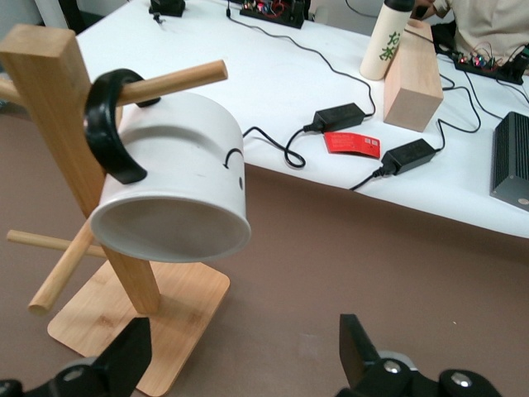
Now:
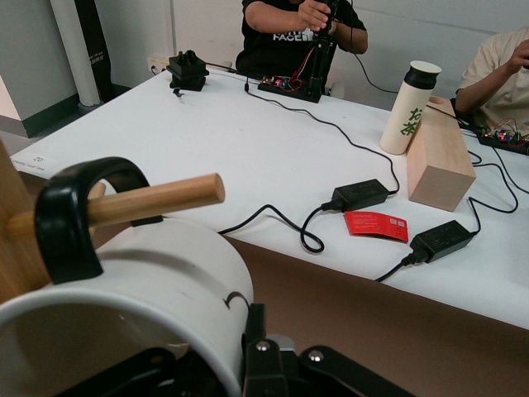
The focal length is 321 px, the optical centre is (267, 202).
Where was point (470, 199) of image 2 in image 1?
[439, 121]
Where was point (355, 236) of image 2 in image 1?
[333, 153]
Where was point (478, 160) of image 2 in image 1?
[452, 84]
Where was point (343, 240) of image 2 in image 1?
[322, 157]
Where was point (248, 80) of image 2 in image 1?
[229, 5]
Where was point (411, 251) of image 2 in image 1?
[381, 165]
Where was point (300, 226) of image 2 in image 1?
[284, 145]
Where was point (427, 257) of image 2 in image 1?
[395, 170]
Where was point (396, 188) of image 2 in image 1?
[372, 112]
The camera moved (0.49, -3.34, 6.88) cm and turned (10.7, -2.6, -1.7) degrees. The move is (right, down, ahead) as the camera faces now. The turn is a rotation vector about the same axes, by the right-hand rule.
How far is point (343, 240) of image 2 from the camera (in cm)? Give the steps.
Match in image 1: (322, 157)
Lens distortion: small
With the camera's turn undone = (322, 157) rotated by (-10.7, 2.6, 1.7) degrees = (337, 219)
Parallax in y = 219 - 240 = -21 px
Pixels from centre = 219 - 202 = 17 px
Depth = (focal length * move down - pixels from centre * move ahead) / parallax = (321 * (-3.34) - 17 * 6.88) / (-21) = (-1072.14 - 116.96) / (-21) = -1189.1 / (-21) = 56.6 cm
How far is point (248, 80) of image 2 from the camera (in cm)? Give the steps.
Match in image 1: (229, 5)
Lens distortion: small
With the camera's turn undone = (229, 5) rotated by (-10.7, 2.6, 1.7) degrees = (251, 80)
Parallax in x = 251 - 248 = 3 px, too small to triangulate
Depth ≈ 102.7 cm
